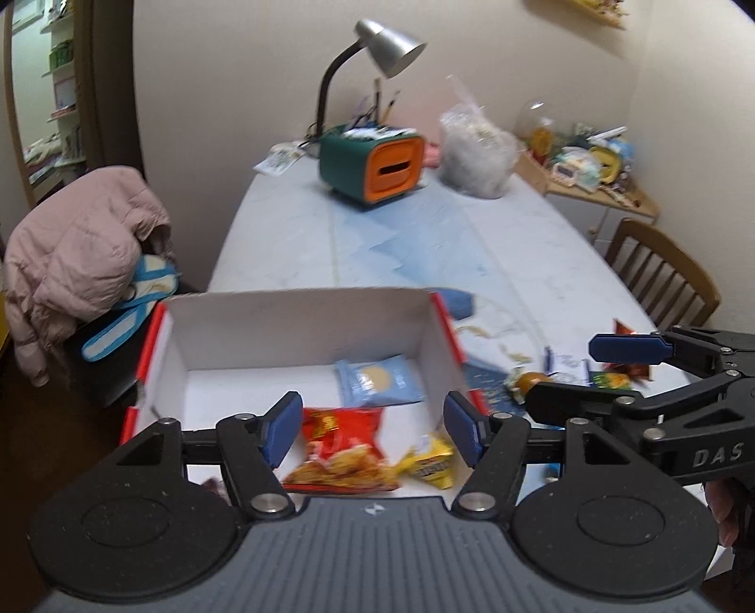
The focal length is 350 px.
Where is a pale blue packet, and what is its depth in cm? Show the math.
Position in the image: (386, 382)
Endpoints: (340, 385), (415, 378)
Size in the image = √((415 - 340)² + (385 - 378)²) = 75 px
Physical size ≈ 8.6 cm
Distance = focal length × physical size / size in the image = 350 × 8.6 / 75 = 40.1 cm
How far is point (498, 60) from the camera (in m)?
0.896
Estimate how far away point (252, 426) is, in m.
0.097
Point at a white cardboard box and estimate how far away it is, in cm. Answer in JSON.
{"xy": [218, 356], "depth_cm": 36.4}
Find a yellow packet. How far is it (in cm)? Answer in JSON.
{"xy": [428, 460], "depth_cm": 29.4}
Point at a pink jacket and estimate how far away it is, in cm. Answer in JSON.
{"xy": [85, 241], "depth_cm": 64.2}
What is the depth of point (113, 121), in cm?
170.7
